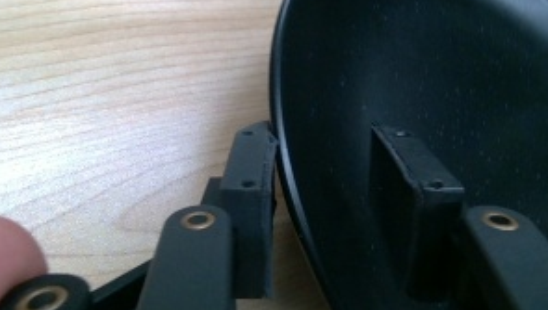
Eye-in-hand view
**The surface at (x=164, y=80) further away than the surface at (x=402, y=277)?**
Yes

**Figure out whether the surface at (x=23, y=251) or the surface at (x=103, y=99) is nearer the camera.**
The surface at (x=23, y=251)

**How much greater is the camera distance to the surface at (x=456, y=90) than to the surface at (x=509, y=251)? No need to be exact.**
5 inches

